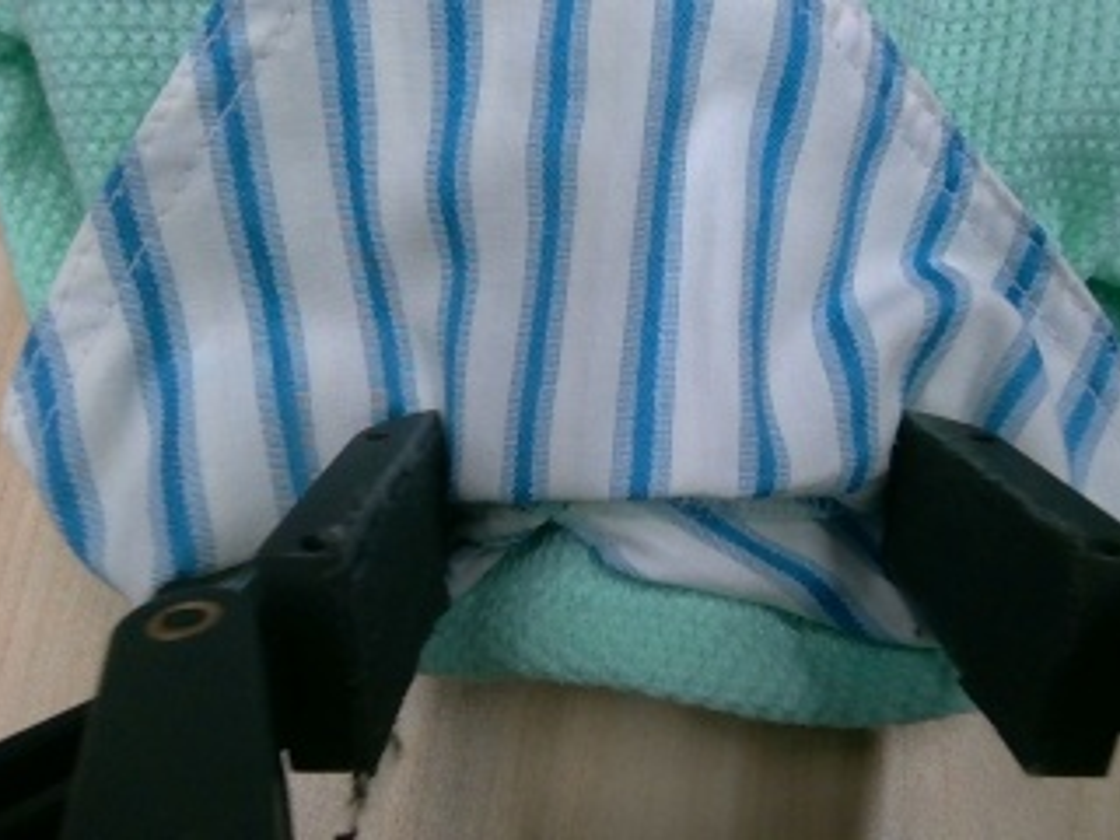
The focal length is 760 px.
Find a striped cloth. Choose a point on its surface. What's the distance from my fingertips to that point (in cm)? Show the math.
Where the fingertips would meet: pixel (666, 470), depth ≈ 11.4 cm
Striped cloth: pixel (624, 229), depth ≈ 8.7 cm
Forward = object depth - fingertip depth = 8.7 - 11.4 = -2.7 cm
Right of the fingertips ≈ -0.7 cm
Down from the fingertips ≈ -2.9 cm
Straight-line distance = √(forward² + right² + down²) = √((-2.7)² + (-0.7)² + (-2.9)²) = 4.0 cm
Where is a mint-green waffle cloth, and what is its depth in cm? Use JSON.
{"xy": [1051, 75], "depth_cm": 9.5}
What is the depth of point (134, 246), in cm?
8.6
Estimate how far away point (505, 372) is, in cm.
8.8
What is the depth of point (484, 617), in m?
0.092
